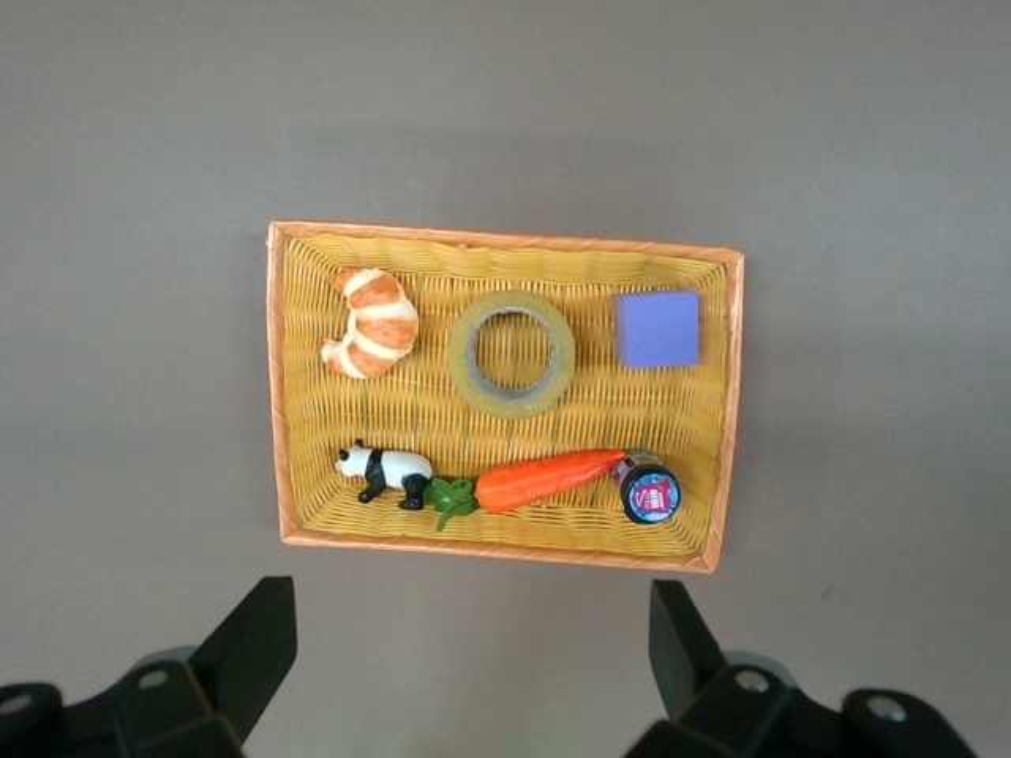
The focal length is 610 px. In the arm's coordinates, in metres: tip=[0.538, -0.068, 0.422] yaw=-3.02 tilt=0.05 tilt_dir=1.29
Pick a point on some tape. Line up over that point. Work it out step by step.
Tape: at (499, 401)
Spot straight below the gripper: (508, 397)
Gap right in the image ≈ -0.007 m
Gap up in the image ≈ -0.002 m
Image right, in the arm's axes = (cos(yaw), sin(yaw)) = (cos(-3.02), sin(-3.02)) = (-0.993, -0.121)
Image up, in the arm's axes = (-sin(yaw), cos(yaw)) = (0.121, -0.993)
Move = gap right * image right + gap up * image up = -0.007 * (-0.993, -0.121) + (-0.002) * (0.121, -0.993) = (0.007, 0.003) m
Goal = tip + move = (0.538, -0.068) + (0.007, 0.003) = (0.545, -0.065) m
Distance to move = sqrt(0.007^2 + 0.003^2) = 0.008 m
Lined up before moving (within 0.02 m)? 0.008 < 0.02, so yes
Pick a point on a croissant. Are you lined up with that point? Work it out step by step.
Croissant: at (381, 332)
Spot straight below the gripper: (508, 397)
Gap right in the image ≈ -0.107 m
Gap up in the image ≈ 0.059 m
Image right, in the arm's axes = (cos(yaw), sin(yaw)) = (cos(-3.02), sin(-3.02)) = (-0.993, -0.121)
Image up, in the arm's axes = (-sin(yaw), cos(yaw)) = (0.121, -0.993)
Move = gap right * image right + gap up * image up = -0.107 * (-0.993, -0.121) + 0.059 * (0.121, -0.993) = (0.113, -0.046) m
Goal = tip + move = (0.538, -0.068) + (0.113, -0.046) = (0.651, -0.114) m
Distance to move = sqrt(0.113^2 + (-0.046)^2) = 0.122 m
Lined up (within 0.02 m)? 0.122 >= 0.02, so no
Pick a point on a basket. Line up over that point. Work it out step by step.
Basket: at (672, 411)
Spot straight below the gripper: (508, 397)
Gap right in the image ≈ 0.153 m
Gap up in the image ≈ -0.021 m
Image right, in the arm's axes = (cos(yaw), sin(yaw)) = (cos(-3.02), sin(-3.02)) = (-0.993, -0.121)
Image up, in the arm's axes = (-sin(yaw), cos(yaw)) = (0.121, -0.993)
Move = gap right * image right + gap up * image up = 0.153 * (-0.993, -0.121) + (-0.021) * (0.121, -0.993) = (-0.154, 0.002) m
Goal = tip + move = (0.538, -0.068) + (-0.154, 0.002) = (0.384, -0.066) m
Distance to move = sqrt((-0.154)^2 + 0.002^2) = 0.154 m
Lined up before moving (within 0.02 m)? 0.154 >= 0.02, so no
